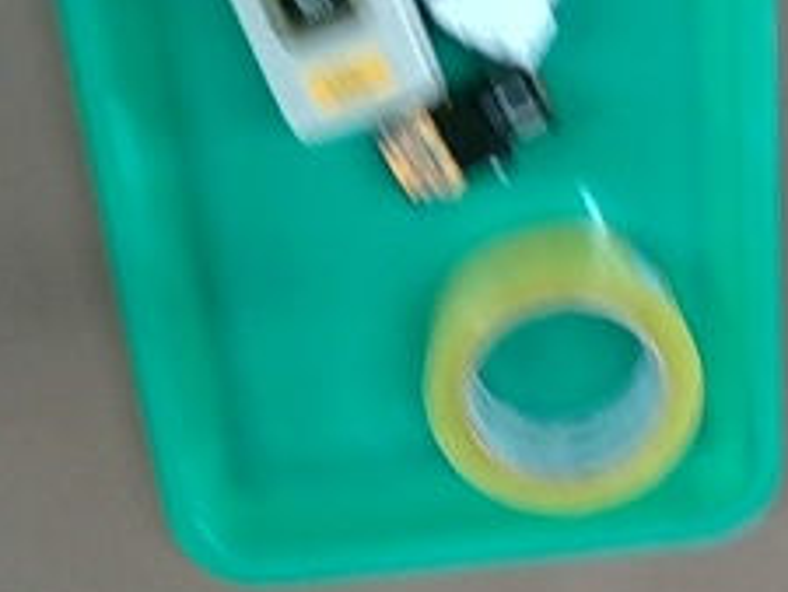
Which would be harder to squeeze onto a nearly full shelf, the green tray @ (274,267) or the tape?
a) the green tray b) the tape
a) the green tray
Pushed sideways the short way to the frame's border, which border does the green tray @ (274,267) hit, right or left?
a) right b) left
b) left
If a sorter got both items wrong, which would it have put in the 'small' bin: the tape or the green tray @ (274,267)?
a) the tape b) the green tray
b) the green tray
